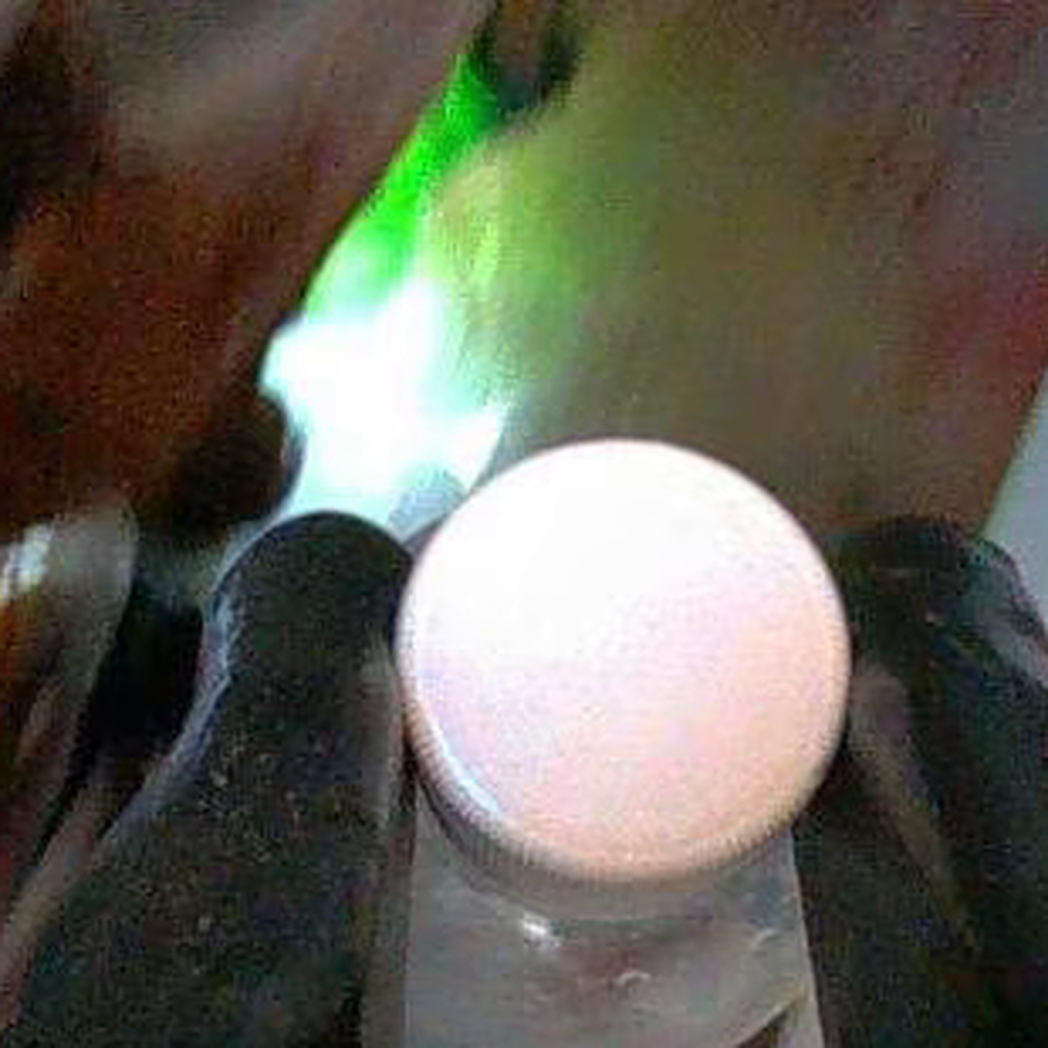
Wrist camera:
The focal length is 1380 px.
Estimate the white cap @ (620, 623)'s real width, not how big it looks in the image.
roughly 0.028 m
